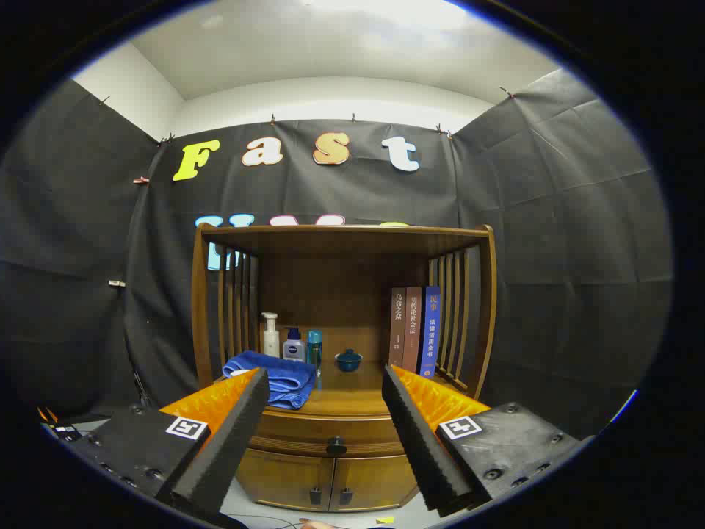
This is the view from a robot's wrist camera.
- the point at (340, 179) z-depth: 1232 millimeters
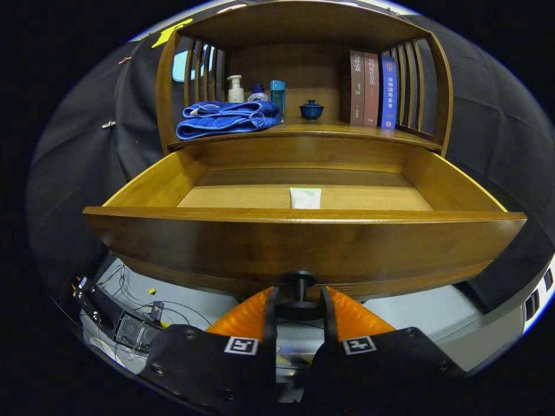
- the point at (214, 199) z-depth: 324 millimeters
